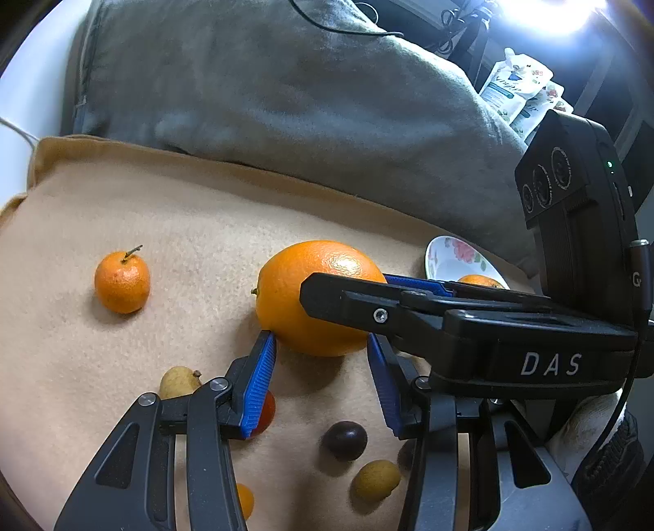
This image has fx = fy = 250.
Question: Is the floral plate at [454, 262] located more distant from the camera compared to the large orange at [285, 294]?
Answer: yes

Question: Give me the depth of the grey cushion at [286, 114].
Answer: 17.5 cm

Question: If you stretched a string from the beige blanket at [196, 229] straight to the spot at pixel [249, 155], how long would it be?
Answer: 8.3 cm

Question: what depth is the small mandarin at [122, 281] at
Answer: 10.2 cm

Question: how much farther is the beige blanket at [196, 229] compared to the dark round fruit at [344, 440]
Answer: 6.1 cm

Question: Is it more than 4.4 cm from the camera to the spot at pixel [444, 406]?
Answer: yes

